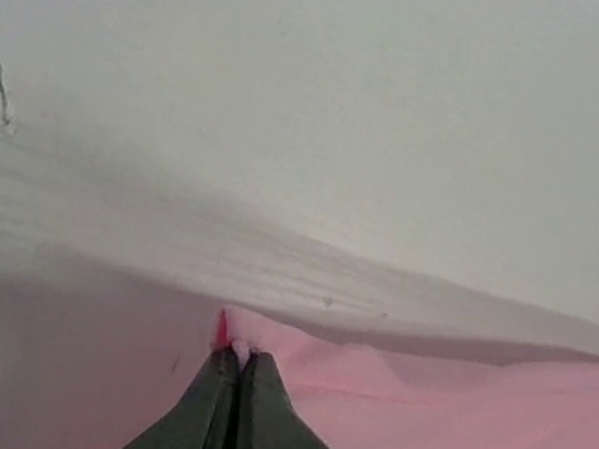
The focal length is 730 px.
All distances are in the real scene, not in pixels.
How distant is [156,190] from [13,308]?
0.05 m

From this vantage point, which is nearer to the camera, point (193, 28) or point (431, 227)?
point (193, 28)

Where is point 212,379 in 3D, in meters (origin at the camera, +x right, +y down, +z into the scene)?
(-0.015, 0.026, 0.120)

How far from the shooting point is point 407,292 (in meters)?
0.27

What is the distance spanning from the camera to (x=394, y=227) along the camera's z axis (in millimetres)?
266

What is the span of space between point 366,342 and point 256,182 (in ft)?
0.24

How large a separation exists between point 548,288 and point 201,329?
6.76 inches

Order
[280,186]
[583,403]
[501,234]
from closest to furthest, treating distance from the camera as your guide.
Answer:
[280,186] < [501,234] < [583,403]

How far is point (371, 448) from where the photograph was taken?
0.26 metres

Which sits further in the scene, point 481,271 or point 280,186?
point 481,271

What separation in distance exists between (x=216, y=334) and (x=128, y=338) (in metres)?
0.03

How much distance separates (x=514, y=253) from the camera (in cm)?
30.7

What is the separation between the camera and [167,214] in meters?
0.21

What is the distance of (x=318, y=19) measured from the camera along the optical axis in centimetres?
23.9

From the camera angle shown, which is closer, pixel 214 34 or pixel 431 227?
pixel 214 34

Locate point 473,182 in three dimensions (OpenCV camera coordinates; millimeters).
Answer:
(68, -16, 289)

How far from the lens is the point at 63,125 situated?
0.636 feet

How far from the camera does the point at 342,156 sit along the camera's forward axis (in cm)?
25.0

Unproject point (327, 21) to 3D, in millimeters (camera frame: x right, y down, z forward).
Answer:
(9, -65, 241)

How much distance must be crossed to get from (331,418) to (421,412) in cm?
4.3

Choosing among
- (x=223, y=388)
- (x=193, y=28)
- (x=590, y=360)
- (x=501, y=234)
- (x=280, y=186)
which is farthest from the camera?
(x=590, y=360)

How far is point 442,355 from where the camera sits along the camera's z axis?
286 mm

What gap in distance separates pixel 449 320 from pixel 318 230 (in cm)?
7.6
